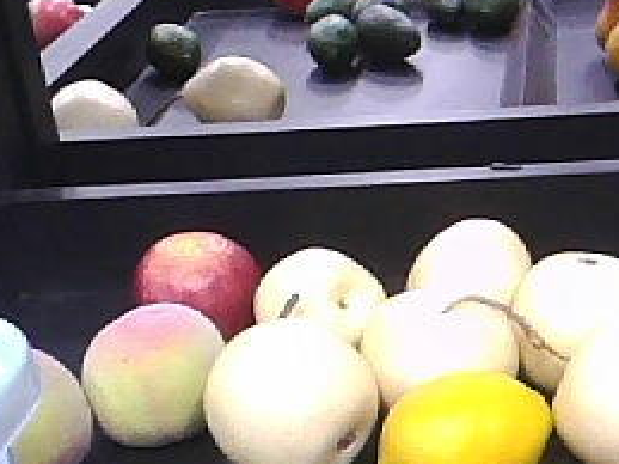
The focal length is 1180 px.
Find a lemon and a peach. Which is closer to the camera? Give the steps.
Lemon: pixel (467, 434), depth ~ 54.3 cm
Peach: pixel (146, 362), depth ~ 61.7 cm
Depths: 54.3 < 61.7
Closer: lemon
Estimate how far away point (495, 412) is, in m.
0.55
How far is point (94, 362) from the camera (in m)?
0.62
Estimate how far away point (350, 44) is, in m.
1.26
